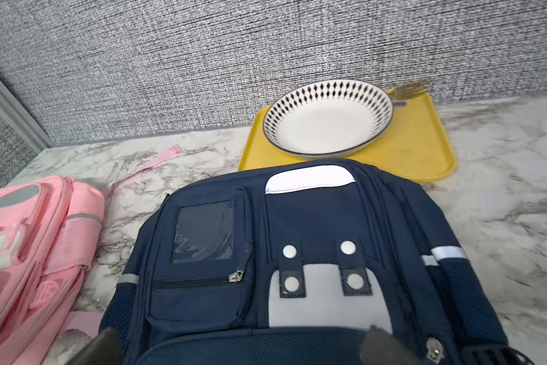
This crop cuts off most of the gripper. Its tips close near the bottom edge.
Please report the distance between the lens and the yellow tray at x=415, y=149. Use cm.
37.7
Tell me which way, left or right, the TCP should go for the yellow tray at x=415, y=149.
right
